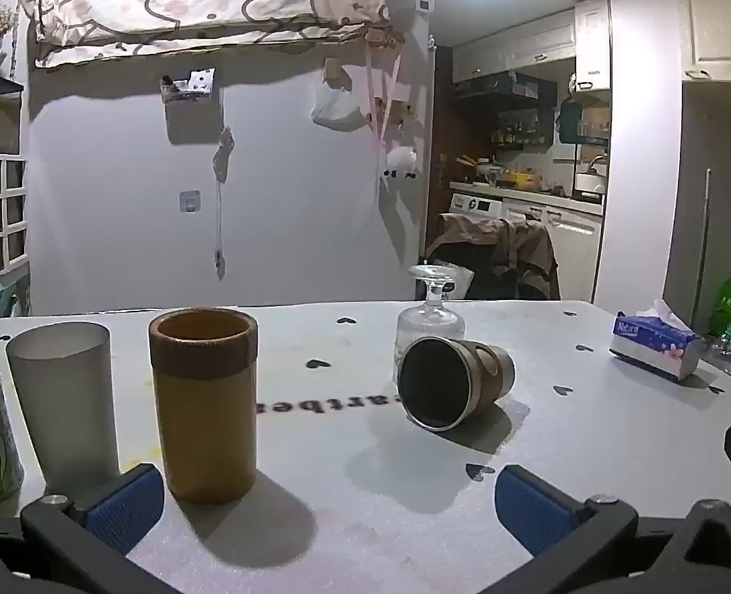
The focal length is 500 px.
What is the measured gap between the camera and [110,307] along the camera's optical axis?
1277 millimetres

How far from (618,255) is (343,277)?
132.9 cm

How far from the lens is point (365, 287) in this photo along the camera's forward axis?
1.487 metres

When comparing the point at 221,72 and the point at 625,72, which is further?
the point at 625,72

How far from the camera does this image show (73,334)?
316mm

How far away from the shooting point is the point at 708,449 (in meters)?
0.413

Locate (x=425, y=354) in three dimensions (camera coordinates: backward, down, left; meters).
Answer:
(-0.455, 0.052, -0.055)

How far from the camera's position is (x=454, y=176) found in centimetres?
366.7

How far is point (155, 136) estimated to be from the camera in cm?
121.4

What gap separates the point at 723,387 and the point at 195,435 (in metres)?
0.676

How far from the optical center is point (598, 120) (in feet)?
8.100

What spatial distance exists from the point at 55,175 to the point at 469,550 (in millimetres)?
1343

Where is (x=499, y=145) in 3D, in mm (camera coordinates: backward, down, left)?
(-3634, -1163, -1023)

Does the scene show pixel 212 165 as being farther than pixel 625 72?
No

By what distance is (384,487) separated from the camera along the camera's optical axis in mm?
354

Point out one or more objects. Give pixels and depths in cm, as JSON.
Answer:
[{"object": "upright tan cup", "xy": [203, 403], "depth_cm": 29.8}, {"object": "grey tumbler", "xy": [64, 403], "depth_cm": 28.1}]

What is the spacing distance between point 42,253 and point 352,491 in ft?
4.079

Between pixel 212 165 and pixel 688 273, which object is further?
pixel 688 273
